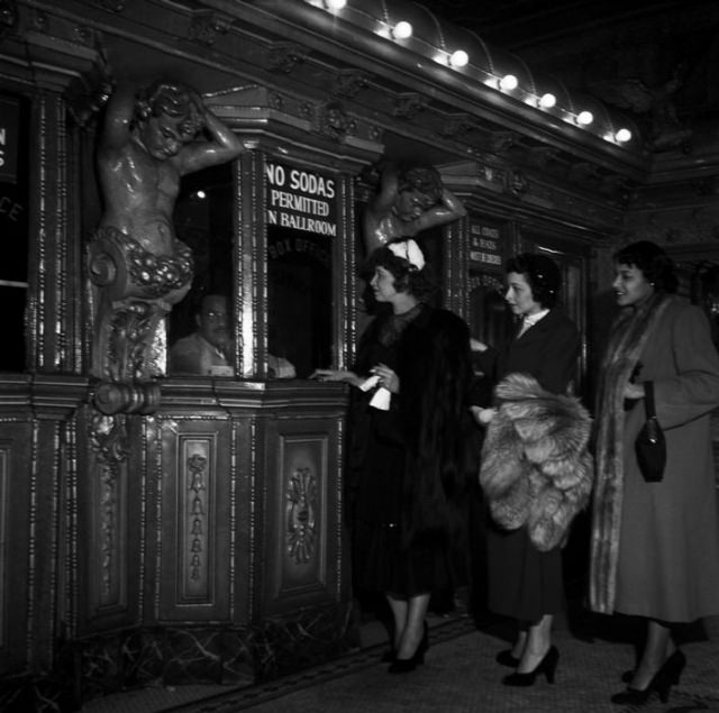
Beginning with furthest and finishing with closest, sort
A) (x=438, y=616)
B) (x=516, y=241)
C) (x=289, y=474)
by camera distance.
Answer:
(x=516, y=241)
(x=438, y=616)
(x=289, y=474)

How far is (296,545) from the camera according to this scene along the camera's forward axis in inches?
177

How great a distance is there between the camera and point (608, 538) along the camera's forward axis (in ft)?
13.1

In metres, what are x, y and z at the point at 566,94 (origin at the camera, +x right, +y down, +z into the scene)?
(1.34, -1.69, 5.99)

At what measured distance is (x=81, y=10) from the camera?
3.57 m

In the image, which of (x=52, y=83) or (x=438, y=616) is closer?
(x=52, y=83)

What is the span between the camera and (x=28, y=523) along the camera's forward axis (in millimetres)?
3545

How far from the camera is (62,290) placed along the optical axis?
3684 millimetres

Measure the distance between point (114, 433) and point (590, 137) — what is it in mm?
3887

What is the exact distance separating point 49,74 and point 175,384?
144 cm

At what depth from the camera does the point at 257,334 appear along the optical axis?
4.38m

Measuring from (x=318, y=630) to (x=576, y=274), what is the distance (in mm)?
3968

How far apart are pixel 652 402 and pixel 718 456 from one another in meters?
2.50

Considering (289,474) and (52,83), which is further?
(289,474)

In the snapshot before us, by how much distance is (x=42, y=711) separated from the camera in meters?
3.53

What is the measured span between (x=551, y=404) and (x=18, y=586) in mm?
2230

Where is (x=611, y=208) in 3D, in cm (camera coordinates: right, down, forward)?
(202, -119, 741)

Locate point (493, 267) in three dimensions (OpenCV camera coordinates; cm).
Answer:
(89, -59, 615)

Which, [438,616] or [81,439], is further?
[438,616]

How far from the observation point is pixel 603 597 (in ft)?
13.0

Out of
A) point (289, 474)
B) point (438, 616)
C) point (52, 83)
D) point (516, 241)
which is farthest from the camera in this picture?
point (516, 241)

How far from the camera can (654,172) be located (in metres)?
7.16

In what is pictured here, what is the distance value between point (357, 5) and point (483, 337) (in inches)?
102
